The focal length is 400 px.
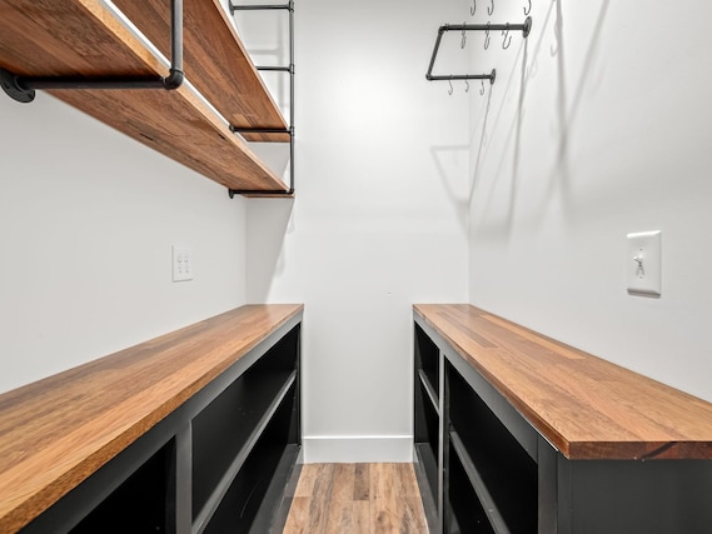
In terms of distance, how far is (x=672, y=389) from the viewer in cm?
65

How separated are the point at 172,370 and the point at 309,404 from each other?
52.5 inches

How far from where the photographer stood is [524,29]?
1.27 metres

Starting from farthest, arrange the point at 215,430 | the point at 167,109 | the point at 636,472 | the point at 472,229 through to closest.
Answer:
the point at 472,229 > the point at 215,430 > the point at 167,109 > the point at 636,472

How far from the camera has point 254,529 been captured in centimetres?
130

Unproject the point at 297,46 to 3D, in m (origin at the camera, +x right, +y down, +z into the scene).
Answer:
(-0.29, -1.11, 2.00)

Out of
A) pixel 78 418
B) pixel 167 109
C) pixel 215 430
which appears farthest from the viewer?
pixel 215 430

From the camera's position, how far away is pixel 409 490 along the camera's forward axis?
5.78ft

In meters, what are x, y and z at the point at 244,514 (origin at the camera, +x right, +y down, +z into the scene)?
(-0.38, 0.84, 1.35)

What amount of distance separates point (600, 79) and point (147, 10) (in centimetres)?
106

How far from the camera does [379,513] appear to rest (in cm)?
159

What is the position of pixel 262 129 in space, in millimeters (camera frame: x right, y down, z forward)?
(-425, -625, 1816)

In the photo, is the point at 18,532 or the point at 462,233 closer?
the point at 18,532

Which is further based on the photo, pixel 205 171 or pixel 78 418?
pixel 205 171

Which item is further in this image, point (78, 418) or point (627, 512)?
point (78, 418)

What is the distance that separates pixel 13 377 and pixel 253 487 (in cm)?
105

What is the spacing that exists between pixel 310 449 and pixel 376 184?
1394 millimetres

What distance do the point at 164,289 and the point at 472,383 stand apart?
36.9 inches

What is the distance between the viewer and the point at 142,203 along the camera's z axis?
1.13m

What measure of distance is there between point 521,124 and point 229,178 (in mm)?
1095

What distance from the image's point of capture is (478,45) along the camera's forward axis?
73.4 inches

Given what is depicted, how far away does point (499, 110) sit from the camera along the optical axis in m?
1.55

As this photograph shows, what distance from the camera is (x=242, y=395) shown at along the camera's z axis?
1.57 meters
